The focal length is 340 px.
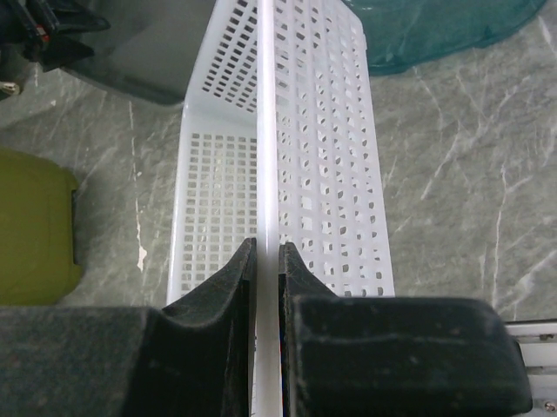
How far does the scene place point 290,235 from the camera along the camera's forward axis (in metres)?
0.162

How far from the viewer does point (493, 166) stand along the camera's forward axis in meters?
0.363

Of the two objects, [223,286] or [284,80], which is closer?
[223,286]

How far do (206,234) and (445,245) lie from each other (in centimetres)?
25.4

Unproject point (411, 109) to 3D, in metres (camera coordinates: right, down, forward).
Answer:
(0.147, -0.112, 0.398)

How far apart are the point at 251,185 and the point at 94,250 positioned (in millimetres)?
350

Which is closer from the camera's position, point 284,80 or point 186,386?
point 186,386

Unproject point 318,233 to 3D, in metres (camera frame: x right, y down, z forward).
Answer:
(0.018, 0.015, 0.185)

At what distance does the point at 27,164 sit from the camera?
500 mm

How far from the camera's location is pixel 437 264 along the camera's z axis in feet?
1.223

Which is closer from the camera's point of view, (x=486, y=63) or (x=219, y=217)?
(x=219, y=217)

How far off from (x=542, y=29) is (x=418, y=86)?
0.132 metres

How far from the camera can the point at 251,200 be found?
14.00 inches

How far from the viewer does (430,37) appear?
398mm

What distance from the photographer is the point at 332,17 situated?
23.1 cm

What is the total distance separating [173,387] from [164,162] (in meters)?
0.527

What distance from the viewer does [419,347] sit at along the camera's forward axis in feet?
0.105
